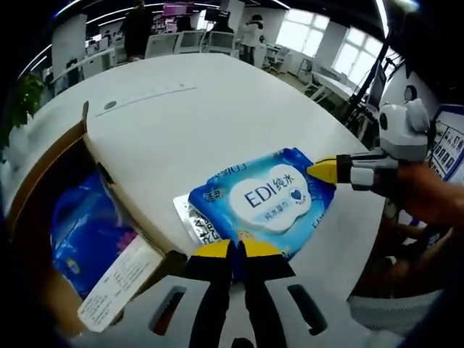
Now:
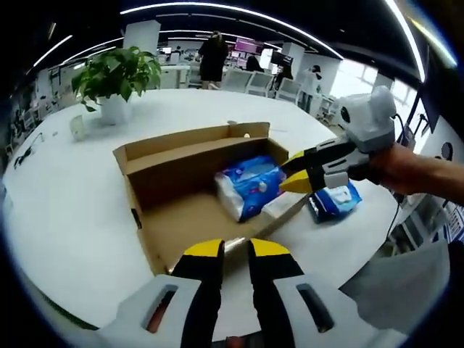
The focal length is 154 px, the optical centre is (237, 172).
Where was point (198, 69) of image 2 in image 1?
[123, 47]
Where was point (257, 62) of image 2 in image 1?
[187, 23]
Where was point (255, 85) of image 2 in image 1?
[186, 46]
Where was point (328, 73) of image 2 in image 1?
[273, 23]
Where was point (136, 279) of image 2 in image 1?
out of view
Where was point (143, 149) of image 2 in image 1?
out of view
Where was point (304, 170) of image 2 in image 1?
moved
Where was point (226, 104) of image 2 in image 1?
[121, 78]
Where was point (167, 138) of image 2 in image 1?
out of view
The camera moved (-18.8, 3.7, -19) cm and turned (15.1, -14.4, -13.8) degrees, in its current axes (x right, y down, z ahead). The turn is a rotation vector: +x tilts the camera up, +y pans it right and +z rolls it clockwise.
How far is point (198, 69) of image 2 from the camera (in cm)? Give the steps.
Same point in image 1: (123, 47)
Lens distortion: too large to triangulate
Depth by eye ≈ 239.3 cm
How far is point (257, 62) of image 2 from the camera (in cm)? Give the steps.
Same point in image 1: (187, 23)
Lens distortion: too large to triangulate
Depth by eye ≈ 227.8 cm
